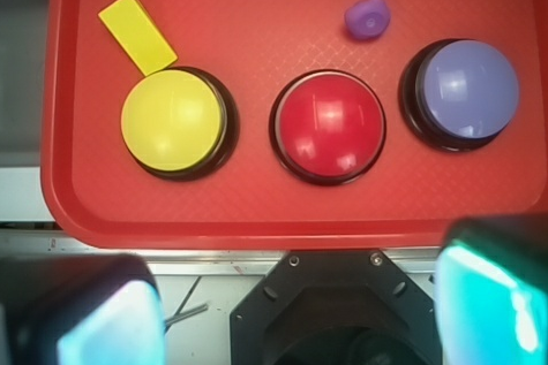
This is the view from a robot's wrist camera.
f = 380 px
1. Is the purple button located at (472, 86) small enough across to fit a 5 centimeters opening? (Y/N)
N
